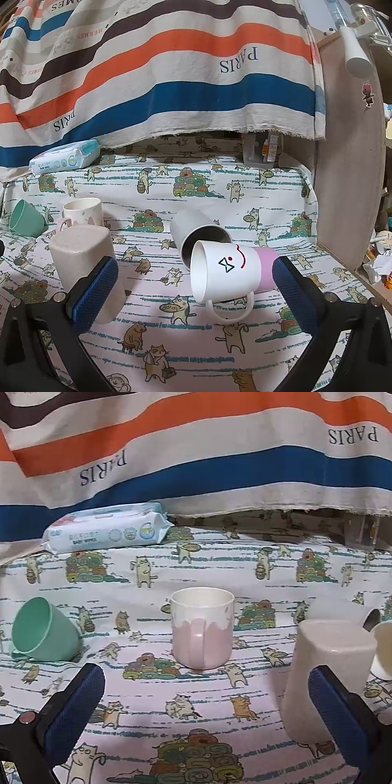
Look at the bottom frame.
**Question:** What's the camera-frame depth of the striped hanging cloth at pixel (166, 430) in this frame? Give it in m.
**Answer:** 0.353 m

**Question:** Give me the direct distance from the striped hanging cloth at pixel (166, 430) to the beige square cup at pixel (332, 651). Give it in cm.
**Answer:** 41.7 cm

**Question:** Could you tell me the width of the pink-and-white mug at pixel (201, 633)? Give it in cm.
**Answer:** 7.6 cm

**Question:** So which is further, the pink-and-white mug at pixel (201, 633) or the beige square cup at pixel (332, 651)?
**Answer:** The pink-and-white mug

